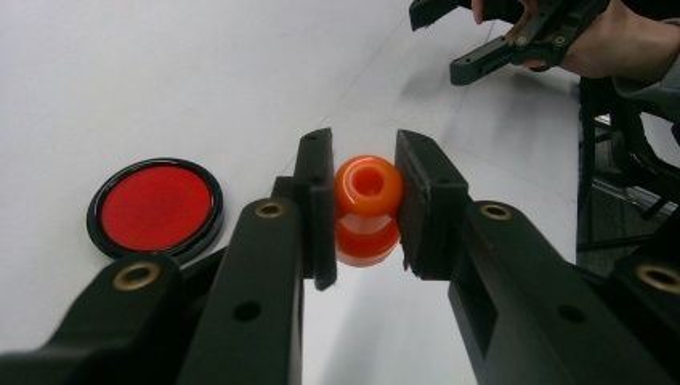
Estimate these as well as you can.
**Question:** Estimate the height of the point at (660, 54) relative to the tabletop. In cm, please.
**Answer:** It's 7.3 cm up.

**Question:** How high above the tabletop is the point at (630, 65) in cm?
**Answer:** Its height is 6.1 cm.

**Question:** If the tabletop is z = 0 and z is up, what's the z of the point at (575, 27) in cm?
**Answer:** It's 9.3 cm up.

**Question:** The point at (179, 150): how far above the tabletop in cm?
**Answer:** It's 0.0 cm up.

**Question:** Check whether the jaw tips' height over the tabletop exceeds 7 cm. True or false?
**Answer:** True

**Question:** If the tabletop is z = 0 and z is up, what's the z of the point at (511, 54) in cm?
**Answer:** Its height is 6.8 cm.

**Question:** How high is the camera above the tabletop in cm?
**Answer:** It's 18.4 cm up.

